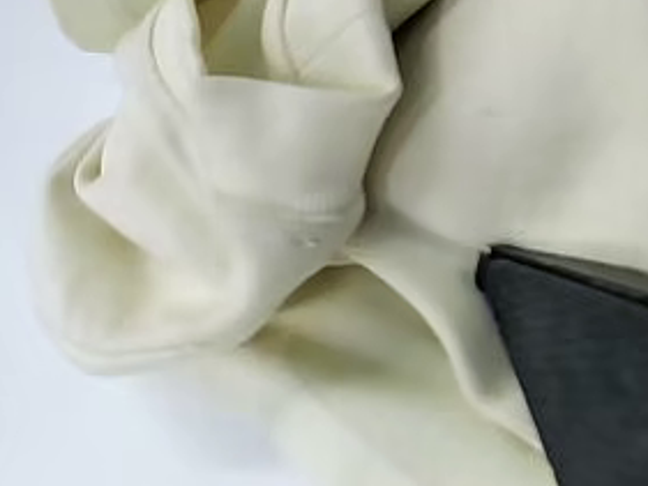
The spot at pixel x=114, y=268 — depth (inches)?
5.5

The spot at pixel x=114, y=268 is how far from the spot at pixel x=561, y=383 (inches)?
3.5

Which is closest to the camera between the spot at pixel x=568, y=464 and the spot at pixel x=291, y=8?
spot at pixel x=568, y=464

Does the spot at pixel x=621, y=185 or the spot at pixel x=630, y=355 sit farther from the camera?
spot at pixel x=621, y=185

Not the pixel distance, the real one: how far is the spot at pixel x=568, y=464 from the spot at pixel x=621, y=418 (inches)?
0.5

